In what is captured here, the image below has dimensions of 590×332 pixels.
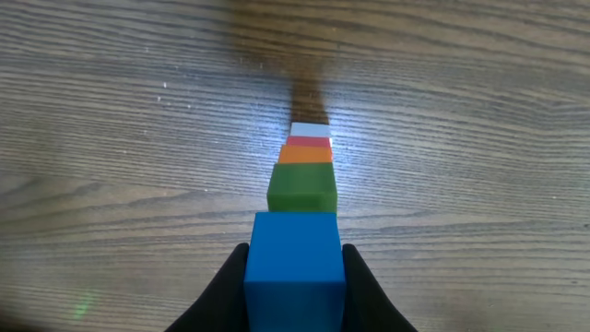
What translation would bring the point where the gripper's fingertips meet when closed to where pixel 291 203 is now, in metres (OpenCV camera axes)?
(-0.001, -0.018, 0.012)

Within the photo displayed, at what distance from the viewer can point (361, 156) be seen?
0.214 metres

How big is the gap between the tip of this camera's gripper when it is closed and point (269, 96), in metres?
0.127

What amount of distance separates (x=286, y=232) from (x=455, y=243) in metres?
0.210

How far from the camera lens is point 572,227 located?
0.233 meters

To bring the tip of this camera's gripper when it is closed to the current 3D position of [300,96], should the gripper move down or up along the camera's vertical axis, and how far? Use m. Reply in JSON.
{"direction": "up", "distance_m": 0.078}

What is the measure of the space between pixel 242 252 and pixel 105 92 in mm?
179

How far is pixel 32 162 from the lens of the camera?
22.6 centimetres

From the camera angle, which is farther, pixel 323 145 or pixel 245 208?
pixel 245 208

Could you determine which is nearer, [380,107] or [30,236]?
[380,107]

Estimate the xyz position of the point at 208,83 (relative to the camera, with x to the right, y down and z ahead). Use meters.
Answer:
(-0.055, -0.056, 0.196)

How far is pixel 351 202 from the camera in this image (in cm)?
23.1

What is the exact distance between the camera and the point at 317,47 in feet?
0.604

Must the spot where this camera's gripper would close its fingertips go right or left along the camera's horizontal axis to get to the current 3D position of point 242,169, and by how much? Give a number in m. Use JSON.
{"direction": "left", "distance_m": 0.037}

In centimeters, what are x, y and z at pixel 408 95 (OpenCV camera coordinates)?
(7.4, -4.8, 19.4)

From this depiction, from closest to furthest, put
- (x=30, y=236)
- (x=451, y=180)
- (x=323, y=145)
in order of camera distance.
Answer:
1. (x=323, y=145)
2. (x=451, y=180)
3. (x=30, y=236)

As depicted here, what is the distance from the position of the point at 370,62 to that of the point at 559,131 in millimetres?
138

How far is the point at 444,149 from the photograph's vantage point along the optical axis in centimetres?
21.0

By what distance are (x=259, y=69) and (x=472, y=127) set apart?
14.7 centimetres

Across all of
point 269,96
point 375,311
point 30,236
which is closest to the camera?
point 375,311

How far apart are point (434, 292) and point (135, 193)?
0.267 m

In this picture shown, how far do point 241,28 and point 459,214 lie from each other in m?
0.206

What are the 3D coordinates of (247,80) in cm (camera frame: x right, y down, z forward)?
(-3.0, -5.7, 19.4)

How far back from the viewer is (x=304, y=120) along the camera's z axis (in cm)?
20.4

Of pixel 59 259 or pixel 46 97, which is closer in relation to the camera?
pixel 46 97

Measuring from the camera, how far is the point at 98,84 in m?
0.199

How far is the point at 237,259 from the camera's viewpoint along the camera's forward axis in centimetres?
8.0
